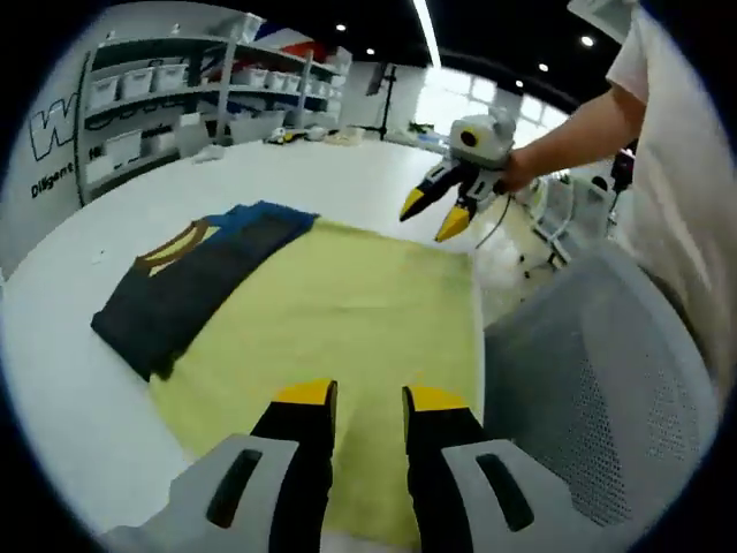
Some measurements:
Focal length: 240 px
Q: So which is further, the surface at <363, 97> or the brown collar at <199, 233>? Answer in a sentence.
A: I think the surface at <363, 97>.
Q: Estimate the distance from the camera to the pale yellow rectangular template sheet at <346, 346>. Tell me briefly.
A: Estimated at 0.205 m.
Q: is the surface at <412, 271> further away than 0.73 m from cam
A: no
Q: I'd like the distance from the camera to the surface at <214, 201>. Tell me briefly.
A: 0.410 m or so.
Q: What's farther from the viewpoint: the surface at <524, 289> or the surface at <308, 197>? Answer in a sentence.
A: The surface at <524, 289> sits farther back.
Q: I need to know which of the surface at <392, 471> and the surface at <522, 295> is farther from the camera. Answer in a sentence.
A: The surface at <522, 295> is the more distant one.
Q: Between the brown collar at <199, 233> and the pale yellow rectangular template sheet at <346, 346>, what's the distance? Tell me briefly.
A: About 0.291 m apart.
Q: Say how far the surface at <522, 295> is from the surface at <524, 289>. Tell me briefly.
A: Just about 0.121 m.
